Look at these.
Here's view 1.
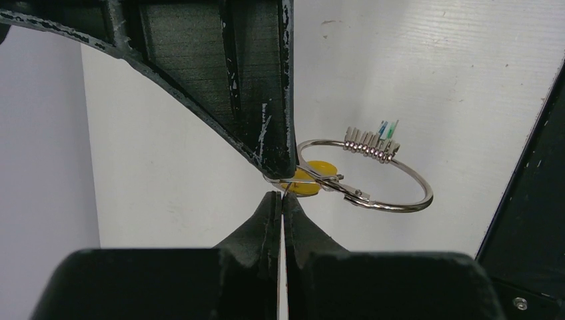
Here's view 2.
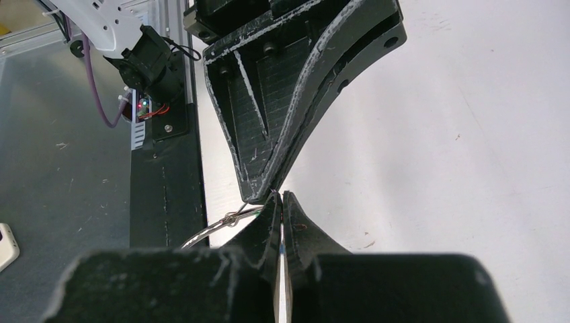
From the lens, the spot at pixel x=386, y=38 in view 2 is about 15.2 cm away.
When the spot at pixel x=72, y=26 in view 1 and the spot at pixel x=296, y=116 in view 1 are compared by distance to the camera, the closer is the spot at pixel x=72, y=26 in view 1.
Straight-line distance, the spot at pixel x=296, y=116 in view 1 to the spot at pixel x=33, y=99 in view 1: 48.7 cm.
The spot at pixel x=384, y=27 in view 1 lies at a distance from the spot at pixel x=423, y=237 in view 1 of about 26.0 cm.
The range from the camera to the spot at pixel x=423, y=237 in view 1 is 37.0 cm.
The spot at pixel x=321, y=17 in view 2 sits 14.2 cm from the camera.
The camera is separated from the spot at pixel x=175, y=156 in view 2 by 51.5 cm.
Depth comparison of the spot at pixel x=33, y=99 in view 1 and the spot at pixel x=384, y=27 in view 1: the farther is the spot at pixel x=33, y=99 in view 1.
